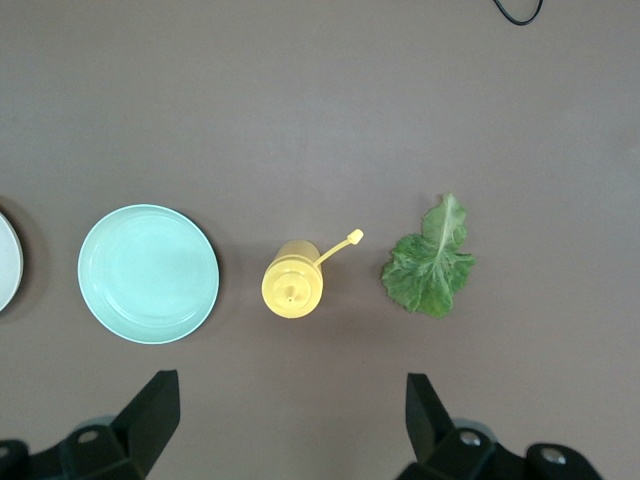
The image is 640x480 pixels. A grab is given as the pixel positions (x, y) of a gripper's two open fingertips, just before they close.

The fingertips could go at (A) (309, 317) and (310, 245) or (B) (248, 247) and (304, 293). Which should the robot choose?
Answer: A

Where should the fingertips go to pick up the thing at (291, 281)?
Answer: [[258, 269], [329, 295]]

